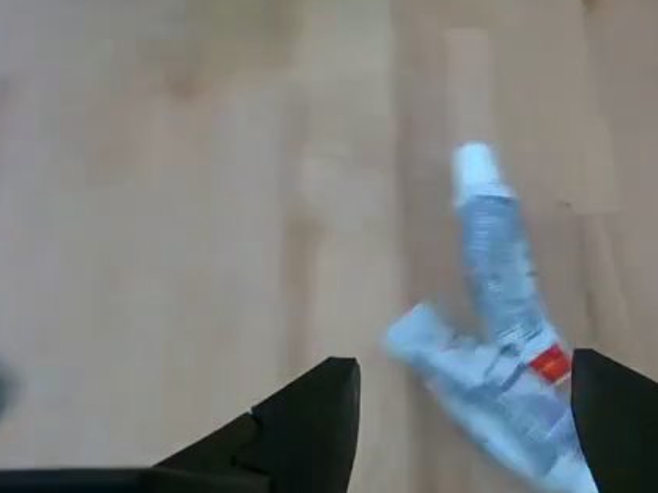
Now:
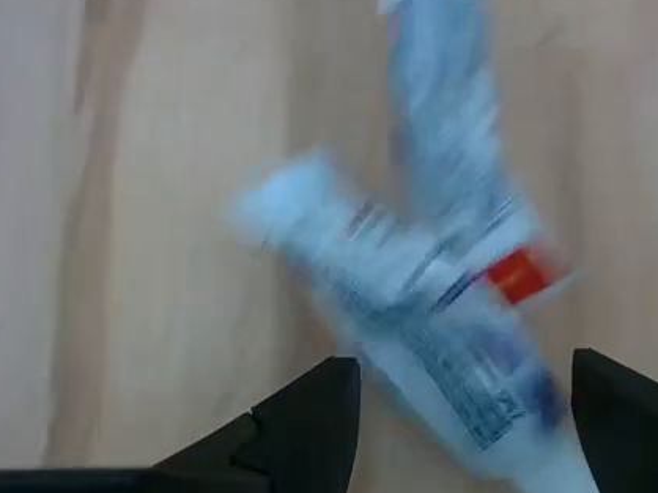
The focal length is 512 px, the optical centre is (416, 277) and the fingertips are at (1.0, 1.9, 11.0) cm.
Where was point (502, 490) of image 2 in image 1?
out of view
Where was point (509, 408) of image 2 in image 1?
[553, 447]
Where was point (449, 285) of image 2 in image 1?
[510, 373]
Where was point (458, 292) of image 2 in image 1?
[516, 377]
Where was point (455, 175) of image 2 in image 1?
[507, 311]
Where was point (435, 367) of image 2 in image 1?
[508, 426]
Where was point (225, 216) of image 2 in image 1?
[374, 346]
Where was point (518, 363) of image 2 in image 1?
[555, 419]
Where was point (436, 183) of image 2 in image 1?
[497, 317]
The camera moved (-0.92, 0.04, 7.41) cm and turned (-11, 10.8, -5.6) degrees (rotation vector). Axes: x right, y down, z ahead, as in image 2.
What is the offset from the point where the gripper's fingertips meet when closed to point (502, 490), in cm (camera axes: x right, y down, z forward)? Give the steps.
Match in image 1: out of view, so can't triangulate
Depth by eye: about 12.5 cm
Right of the camera = (x - centre x) * depth / focal length = (502 - 416) * 12.5 / 512 = 2.1 cm
Down from the camera = (y - centre y) * depth / focal length = (490 - 277) * 12.5 / 512 = 5.2 cm
Offset = (right, down, depth) - fingertips = (2.1, 5.2, 12.5) - (1.0, 1.9, 11.0) = (1.1, 3.3, 1.5) cm
Between the fingers? no
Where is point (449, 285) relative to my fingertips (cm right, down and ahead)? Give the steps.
Match in image 1: (510, 373)
Lens distortion: small
Corrected for the turn = (510, 373) rotated by (11, -10.8, 5.6) degrees = (407, 277)
Disparity in x = 407 - 449 = -42 px
Pixels from centre = 407 - 416 = -9 px
Depth = (focal length * move right - pixels from centre * move ahead) / disparity = (512 * (-0.92) - (-9) * 7.41) / (-42) = (-471.04 - (-66.69)) / (-42) = -404.35 / (-42) = 9.6 cm
Right of the camera = (x - centre x) * depth / focal length = (449 - 416) * 9.6 / 512 = 0.6 cm
Down from the camera = (y - centre y) * depth / focal length = (285 - 277) * 9.6 / 512 = 0.1 cm
Offset = (right, down, depth) - fingertips = (0.6, 0.1, 9.6) - (1.0, 1.9, 11.0) = (-0.4, -1.8, -1.4) cm
Between the fingers? no
